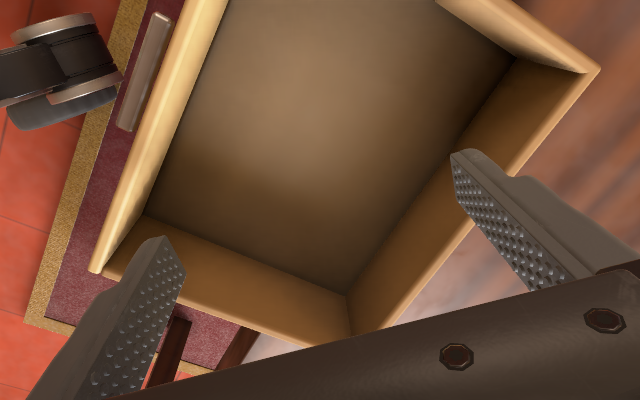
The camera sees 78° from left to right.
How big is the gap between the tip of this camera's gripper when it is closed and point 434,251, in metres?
0.071

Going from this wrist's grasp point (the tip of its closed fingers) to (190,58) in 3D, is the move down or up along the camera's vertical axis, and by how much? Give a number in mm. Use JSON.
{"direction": "up", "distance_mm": 62}

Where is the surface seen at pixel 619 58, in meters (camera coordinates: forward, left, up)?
(0.206, -0.157, 0.074)

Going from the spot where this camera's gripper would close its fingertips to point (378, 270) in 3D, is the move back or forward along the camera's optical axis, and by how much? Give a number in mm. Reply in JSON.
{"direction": "forward", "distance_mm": 78}

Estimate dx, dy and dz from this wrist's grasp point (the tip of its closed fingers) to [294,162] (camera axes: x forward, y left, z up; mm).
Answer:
(60, 10, 27)

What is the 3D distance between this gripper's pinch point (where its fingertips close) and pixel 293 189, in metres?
0.069

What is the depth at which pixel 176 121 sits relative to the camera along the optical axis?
193 mm

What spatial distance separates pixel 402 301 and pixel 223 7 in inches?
6.34

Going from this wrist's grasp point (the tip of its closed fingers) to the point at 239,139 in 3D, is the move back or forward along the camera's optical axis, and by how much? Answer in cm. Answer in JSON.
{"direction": "forward", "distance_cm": 5.3}

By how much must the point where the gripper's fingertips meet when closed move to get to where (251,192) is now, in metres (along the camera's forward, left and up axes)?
(0.067, 0.035, 0.011)

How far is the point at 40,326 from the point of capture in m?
1.216

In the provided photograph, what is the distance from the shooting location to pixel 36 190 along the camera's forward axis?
41.18 inches

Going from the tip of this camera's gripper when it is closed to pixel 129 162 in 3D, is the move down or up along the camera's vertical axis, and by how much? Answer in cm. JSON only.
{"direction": "up", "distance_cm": 2.1}

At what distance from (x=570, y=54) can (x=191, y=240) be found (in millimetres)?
200

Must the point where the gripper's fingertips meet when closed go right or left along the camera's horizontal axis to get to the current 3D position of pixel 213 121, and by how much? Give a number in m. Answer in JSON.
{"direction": "left", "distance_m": 0.051}

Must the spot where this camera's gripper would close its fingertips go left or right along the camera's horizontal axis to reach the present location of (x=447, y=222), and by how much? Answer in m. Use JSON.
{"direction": "right", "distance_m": 0.065}

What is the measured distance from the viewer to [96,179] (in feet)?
3.342

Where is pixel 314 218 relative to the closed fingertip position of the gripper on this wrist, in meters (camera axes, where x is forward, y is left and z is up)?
(0.076, 0.000, -0.004)

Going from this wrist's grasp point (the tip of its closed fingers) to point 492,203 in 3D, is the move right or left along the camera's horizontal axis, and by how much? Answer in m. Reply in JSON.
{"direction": "right", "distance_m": 0.053}

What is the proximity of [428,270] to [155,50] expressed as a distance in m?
0.151
